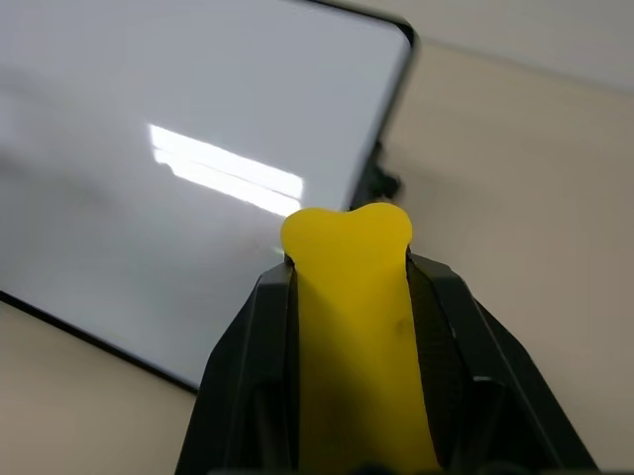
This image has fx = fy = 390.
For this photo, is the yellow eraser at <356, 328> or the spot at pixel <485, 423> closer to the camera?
the spot at pixel <485, 423>
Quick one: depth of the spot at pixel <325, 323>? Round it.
9 cm
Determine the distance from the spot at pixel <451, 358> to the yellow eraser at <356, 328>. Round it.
3 cm
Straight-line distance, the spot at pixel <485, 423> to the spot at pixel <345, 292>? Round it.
4 cm
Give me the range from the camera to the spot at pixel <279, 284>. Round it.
8 cm
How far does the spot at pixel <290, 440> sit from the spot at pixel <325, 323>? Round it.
3 cm
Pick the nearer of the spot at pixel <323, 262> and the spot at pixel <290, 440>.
the spot at pixel <290, 440>
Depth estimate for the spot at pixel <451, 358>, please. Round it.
7 cm
